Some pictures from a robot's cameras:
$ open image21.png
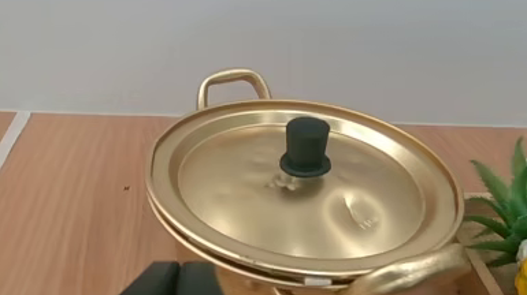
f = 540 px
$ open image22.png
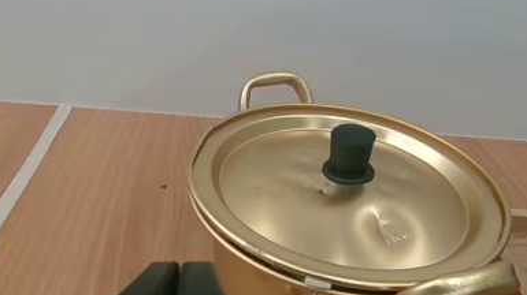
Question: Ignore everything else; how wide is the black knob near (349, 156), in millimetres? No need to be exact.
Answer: Roughly 20 millimetres.

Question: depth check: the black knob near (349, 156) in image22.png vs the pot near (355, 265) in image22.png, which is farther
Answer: The black knob.

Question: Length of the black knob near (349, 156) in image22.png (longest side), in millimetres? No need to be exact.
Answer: Roughly 32 millimetres.

